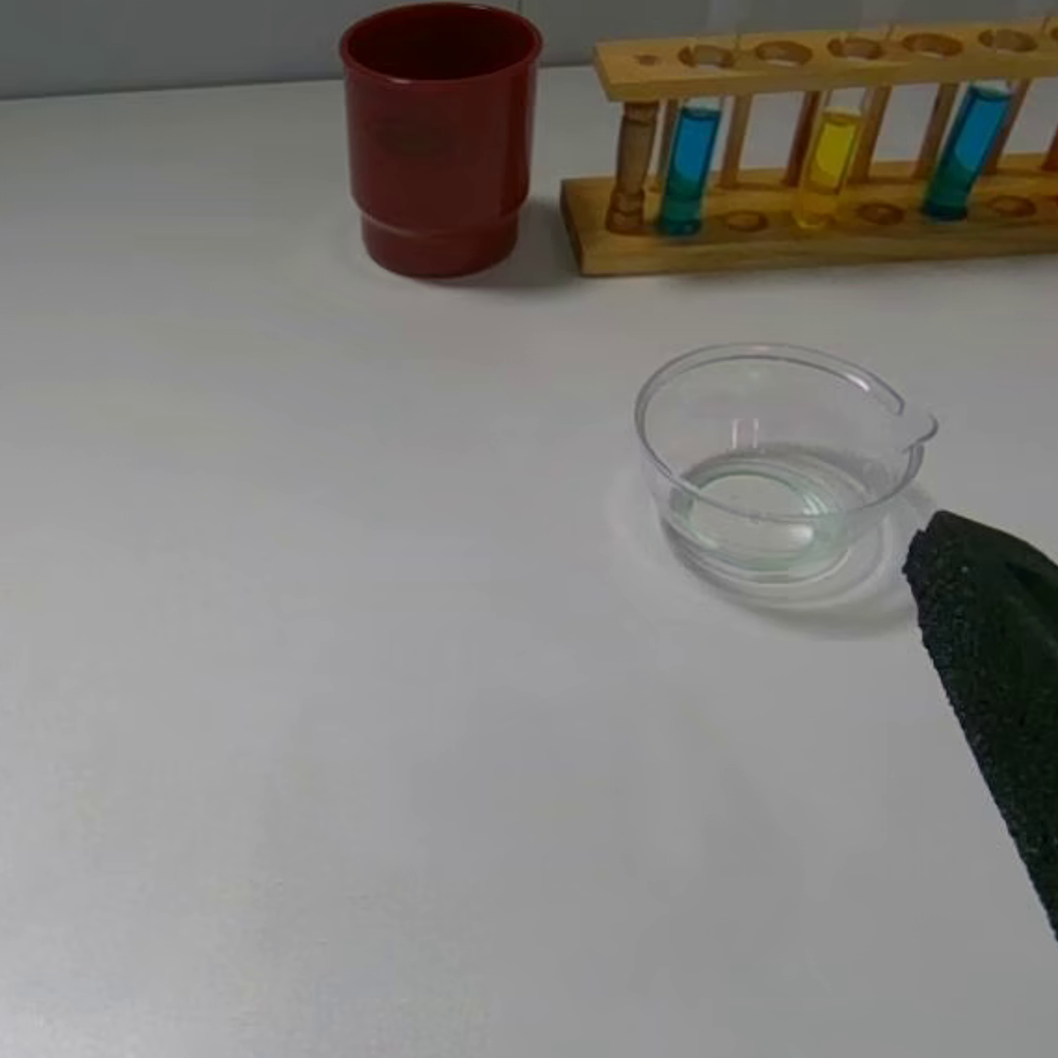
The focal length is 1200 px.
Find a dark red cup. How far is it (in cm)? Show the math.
Pixel: (437, 138)
Opposite edges: (440, 2), (440, 279)
Size in pixels = 279 - 2 = 277 px
Actual size ~ 11.6 cm
Depth = focal length * actual size / size in pixels = 1200 * 11.6 / 277 = 50.3 cm
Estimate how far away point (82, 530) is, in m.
0.418
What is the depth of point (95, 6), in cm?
64.6
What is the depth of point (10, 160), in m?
0.611
